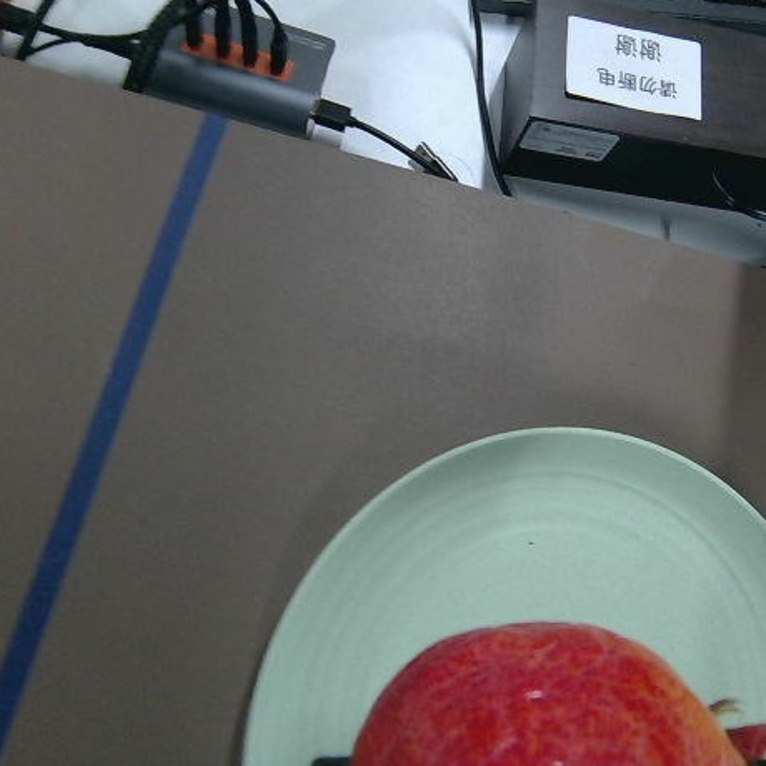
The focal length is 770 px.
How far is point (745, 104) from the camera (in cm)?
44.1
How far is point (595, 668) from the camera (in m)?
0.161
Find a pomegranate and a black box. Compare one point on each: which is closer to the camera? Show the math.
Pomegranate: at (548, 700), depth ~ 15.3 cm
Black box: at (665, 84), depth ~ 43.2 cm
Comparison: 15.3 < 43.2
Answer: pomegranate
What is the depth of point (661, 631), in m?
0.320
